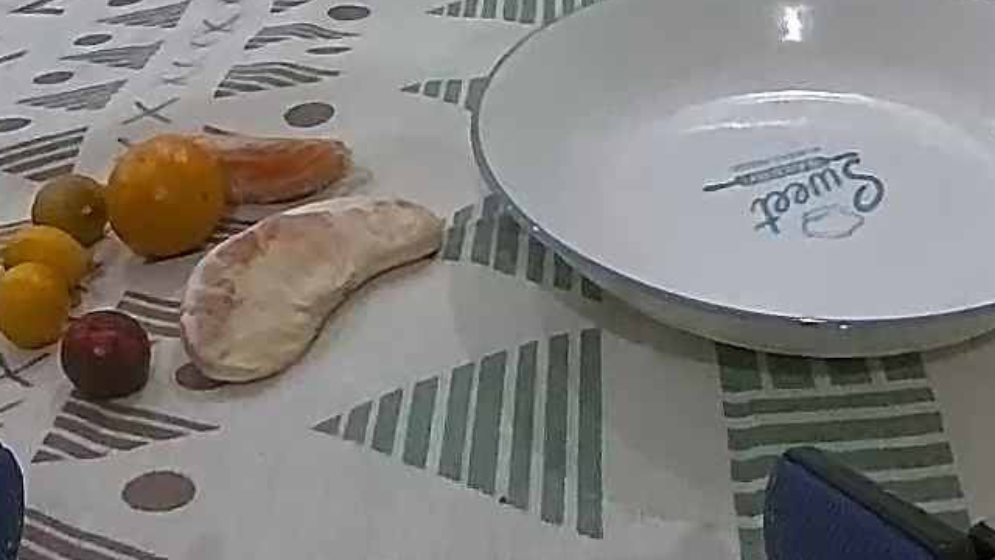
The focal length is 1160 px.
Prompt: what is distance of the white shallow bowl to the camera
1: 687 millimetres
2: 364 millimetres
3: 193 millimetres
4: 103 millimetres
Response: 2

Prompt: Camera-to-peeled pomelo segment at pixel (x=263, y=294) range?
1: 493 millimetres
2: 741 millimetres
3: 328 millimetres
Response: 3

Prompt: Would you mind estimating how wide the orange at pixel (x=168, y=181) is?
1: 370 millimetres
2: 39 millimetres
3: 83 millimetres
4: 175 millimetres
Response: 2

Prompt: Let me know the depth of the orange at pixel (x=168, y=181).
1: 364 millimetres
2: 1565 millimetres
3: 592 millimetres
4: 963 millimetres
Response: 1

